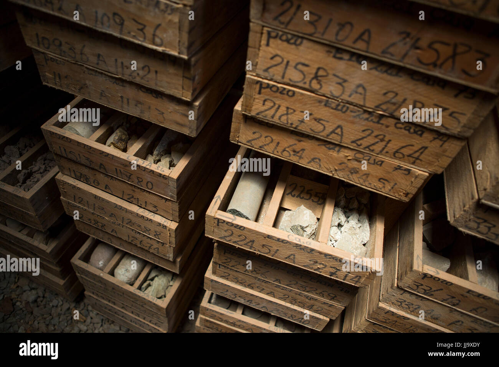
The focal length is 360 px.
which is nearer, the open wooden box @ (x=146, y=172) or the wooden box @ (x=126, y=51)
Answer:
wooden box
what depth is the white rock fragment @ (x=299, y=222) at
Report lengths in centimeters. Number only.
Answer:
63
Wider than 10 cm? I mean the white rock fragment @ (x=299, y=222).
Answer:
no
